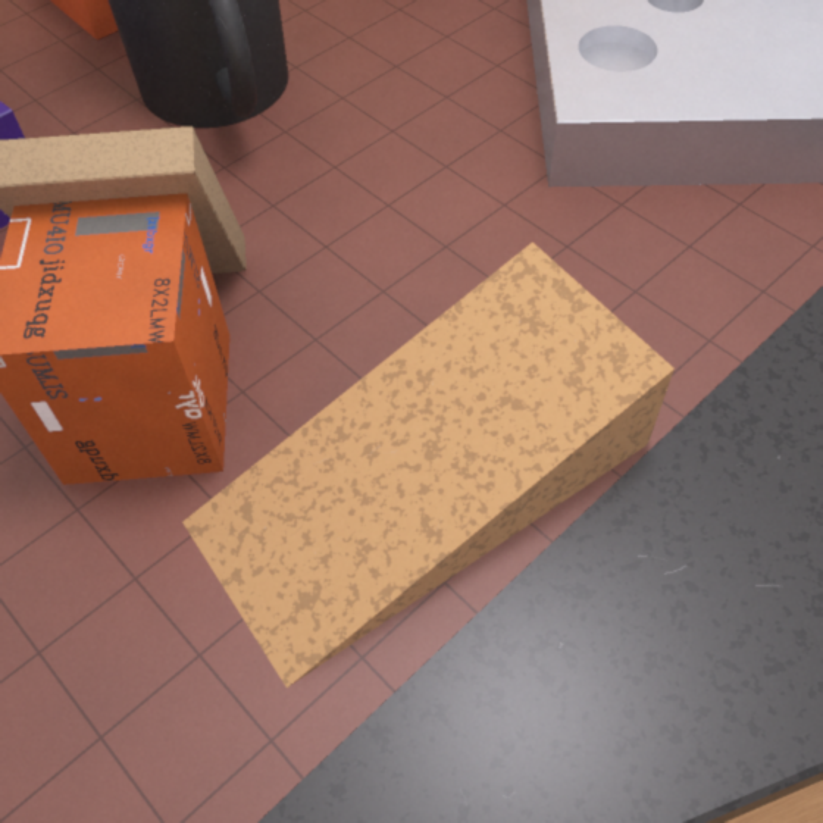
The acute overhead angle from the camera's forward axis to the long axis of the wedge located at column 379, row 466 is 57°.
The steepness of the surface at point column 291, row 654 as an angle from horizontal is 16°.
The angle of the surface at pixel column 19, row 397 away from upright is 0°.
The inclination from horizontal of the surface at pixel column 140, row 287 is 0°.
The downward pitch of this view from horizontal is 55°.
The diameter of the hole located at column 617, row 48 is 33 millimeters.
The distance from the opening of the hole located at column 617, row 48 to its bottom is 8 millimeters.
